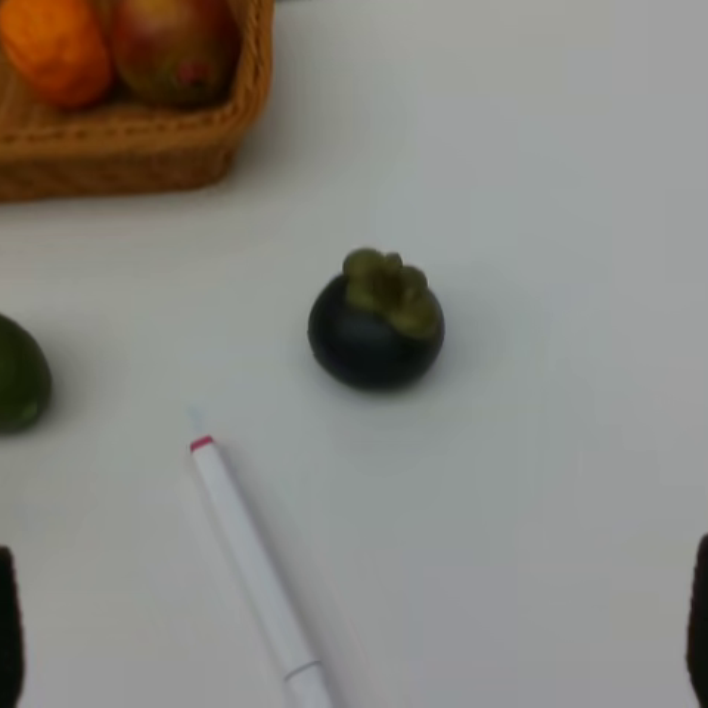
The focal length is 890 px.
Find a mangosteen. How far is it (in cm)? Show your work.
Pixel: (376, 317)
Edge pixels: (339, 380), (418, 270)
Apparent size = sqrt((418 - 339)^2 + (380 - 270)^2) = 135 px
Real size: about 6.0 cm
Distance from the camera = focal length * real size / apparent size = 890 * 6.0 / 135 = 39.6 cm
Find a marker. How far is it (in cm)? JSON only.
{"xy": [301, 670], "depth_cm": 33.6}
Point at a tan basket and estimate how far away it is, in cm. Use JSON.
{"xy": [9, 146], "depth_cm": 44.3}
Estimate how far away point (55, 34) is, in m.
0.494
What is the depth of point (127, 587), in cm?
37.6
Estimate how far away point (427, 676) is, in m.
0.346
